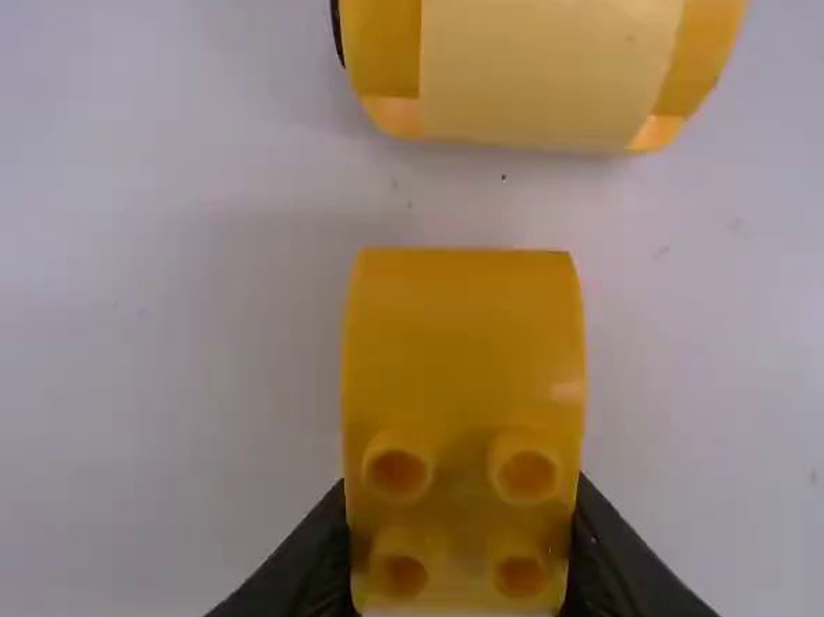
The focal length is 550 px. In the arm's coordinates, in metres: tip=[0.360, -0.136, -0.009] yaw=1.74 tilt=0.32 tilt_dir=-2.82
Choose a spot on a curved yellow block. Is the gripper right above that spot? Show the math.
Curved yellow block: at (596, 59)
Where the gripper would land: (460, 502)
Error right in the image: about 0.019 m
Error up in the image: about 0.070 m
Image right, in the arm's axes = (cos(yaw), sin(yaw)) = (cos(1.74), sin(1.74)) = (-0.168, 0.986)
Image up, in the arm's axes = (-sin(yaw), cos(yaw)) = (-0.986, -0.168)
Move = error right * image right + error up * image up = 0.019 * (-0.168, 0.986) + 0.070 * (-0.986, -0.168) = (-0.072, 0.007) m
Target = tip + move = (0.360, -0.136) + (-0.072, 0.007) = (0.288, -0.129) m
Distance to move = sqrt((-0.072)^2 + 0.007^2) = 0.072 m
Lined up (within 0.02 m)? 0.072 >= 0.02, so no
